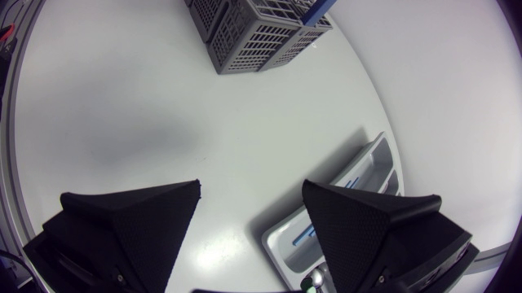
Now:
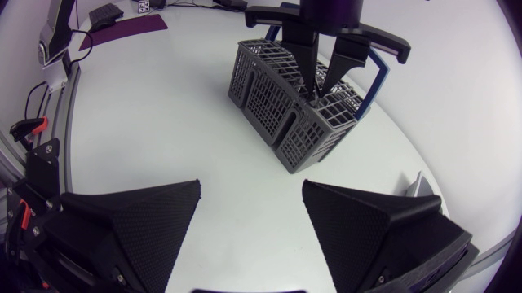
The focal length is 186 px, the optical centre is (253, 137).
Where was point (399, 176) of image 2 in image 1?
[357, 129]
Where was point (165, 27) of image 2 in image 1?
out of view
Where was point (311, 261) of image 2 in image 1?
[213, 179]
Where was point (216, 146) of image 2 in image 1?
[147, 36]
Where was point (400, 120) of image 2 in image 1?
[376, 79]
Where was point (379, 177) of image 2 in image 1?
[332, 118]
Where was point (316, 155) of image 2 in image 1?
[246, 55]
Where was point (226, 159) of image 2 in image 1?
[152, 47]
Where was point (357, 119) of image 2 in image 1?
[303, 22]
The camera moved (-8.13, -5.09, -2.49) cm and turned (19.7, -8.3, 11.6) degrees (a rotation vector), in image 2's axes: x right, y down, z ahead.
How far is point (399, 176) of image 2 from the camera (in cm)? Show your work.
Same point in image 1: (357, 129)
Lens distortion: too large to triangulate
Estimated depth ~ 37.3 cm
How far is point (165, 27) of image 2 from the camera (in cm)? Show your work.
Same point in image 1: out of view, so can't triangulate
Estimated depth ~ 54.2 cm
